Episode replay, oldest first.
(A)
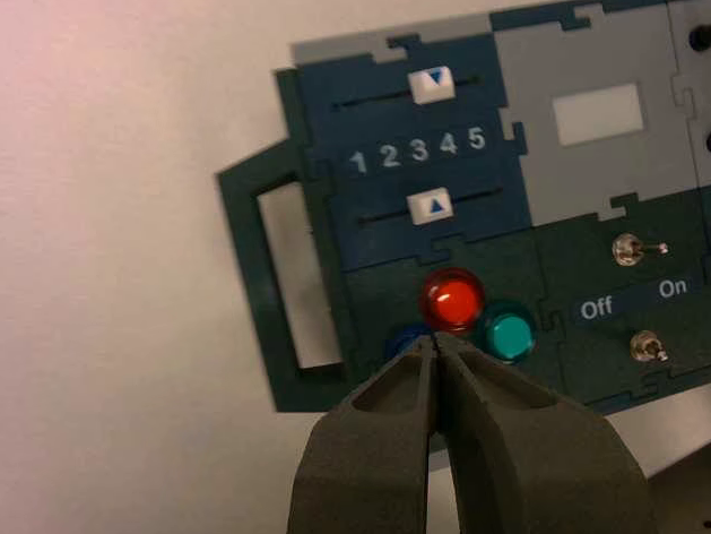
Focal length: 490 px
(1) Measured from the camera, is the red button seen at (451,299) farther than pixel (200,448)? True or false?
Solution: False
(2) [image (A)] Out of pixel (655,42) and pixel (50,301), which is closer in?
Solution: Pixel (655,42) is closer.
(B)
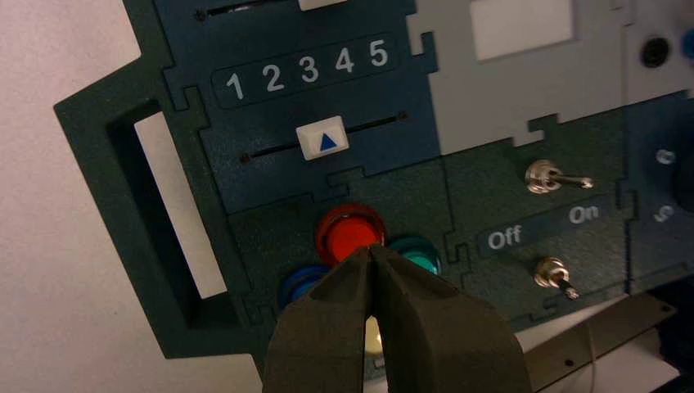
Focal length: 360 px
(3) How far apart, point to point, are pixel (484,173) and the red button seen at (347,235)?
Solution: They're about 7.3 cm apart.
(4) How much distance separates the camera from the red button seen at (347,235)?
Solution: About 15.7 cm from the camera.
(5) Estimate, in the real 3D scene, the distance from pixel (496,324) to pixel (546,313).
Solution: approx 15.2 cm
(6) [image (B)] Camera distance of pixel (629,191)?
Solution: Pixel (629,191) sits about 18.8 cm away.
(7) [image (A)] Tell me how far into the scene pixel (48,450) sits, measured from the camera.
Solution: Approximately 32.1 cm.
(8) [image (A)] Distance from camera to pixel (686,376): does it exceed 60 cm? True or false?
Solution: False
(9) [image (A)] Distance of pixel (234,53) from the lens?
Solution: Estimated at 31.5 cm.
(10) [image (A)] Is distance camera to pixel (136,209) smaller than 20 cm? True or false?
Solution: False
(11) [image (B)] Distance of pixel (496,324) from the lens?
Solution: The depth is 7.5 cm.
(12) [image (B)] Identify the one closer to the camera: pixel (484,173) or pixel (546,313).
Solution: It looks like pixel (484,173) is nearer.
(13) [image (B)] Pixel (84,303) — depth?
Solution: It's roughly 23.7 cm from the lens.
